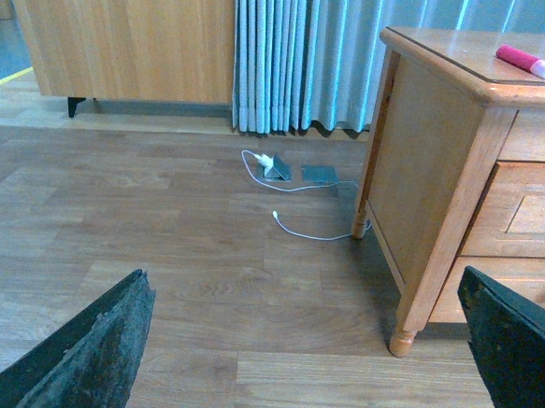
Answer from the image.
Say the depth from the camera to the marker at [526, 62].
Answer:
In camera coordinates, the marker at [526, 62] has a depth of 454 mm.
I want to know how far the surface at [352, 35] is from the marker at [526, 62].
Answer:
A straight line from the surface at [352, 35] to the marker at [526, 62] would be 1133 mm long.
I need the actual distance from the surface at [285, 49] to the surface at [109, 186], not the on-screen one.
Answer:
Straight-line distance, the surface at [285, 49] to the surface at [109, 186]: 816 mm.
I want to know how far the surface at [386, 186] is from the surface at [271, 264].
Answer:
The surface at [386, 186] and the surface at [271, 264] are 334 mm apart.
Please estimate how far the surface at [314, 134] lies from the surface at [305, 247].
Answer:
The real-world distance between the surface at [314, 134] and the surface at [305, 247] is approximately 784 mm.
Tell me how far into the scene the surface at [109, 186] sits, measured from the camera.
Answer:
The z-distance from the camera to the surface at [109, 186] is 1195 mm.
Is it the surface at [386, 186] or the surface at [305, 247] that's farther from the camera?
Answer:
Seen from the camera, of the surface at [386, 186] and the surface at [305, 247] the further one is the surface at [305, 247].
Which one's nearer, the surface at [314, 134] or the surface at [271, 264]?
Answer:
In the depth comparison of the surface at [314, 134] and the surface at [271, 264], the closer one is the surface at [271, 264].
